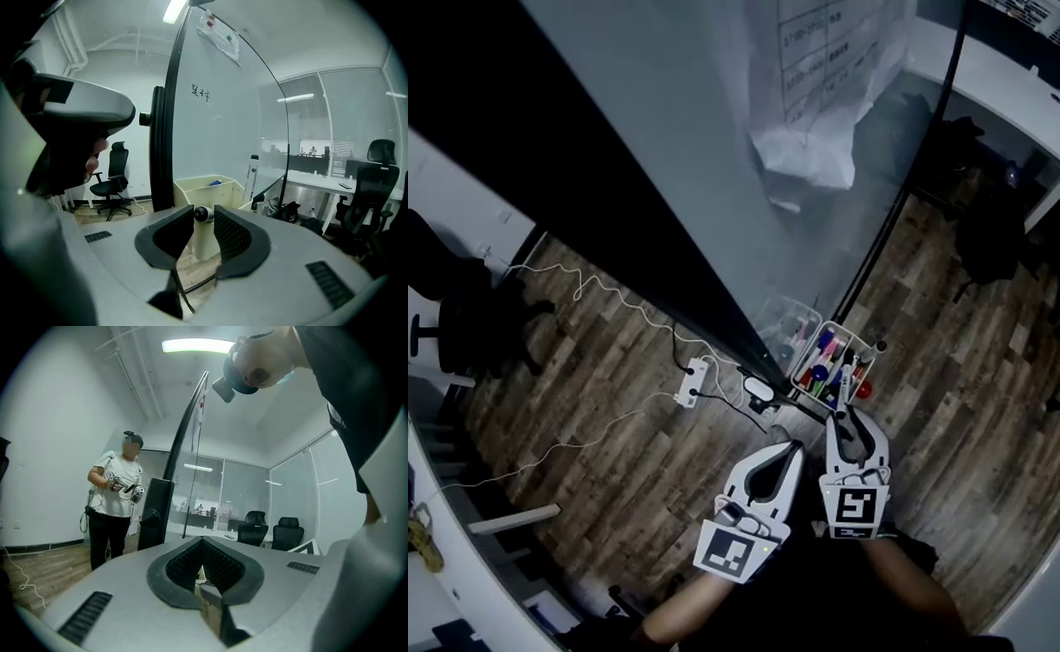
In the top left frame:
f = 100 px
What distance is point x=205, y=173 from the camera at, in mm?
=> ~210 mm
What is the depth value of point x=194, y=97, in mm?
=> ~177 mm
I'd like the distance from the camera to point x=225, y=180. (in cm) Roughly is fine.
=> ~21 cm
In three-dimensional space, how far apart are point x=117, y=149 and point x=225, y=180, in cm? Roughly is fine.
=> ~194 cm
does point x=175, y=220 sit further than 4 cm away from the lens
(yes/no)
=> yes
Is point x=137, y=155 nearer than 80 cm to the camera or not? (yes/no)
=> no
